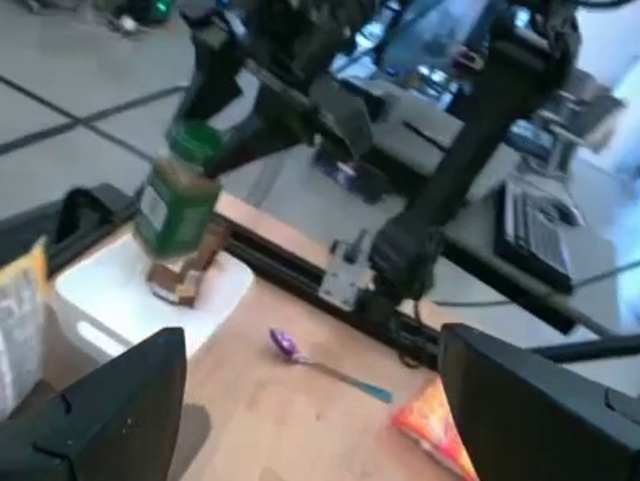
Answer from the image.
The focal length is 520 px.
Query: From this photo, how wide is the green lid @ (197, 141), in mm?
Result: 38 millimeters.
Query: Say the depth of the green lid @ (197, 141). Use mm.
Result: 360 millimeters.
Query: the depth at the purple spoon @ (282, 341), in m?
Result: 0.619 meters.
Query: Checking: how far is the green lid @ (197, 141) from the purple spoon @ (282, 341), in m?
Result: 0.324 meters.
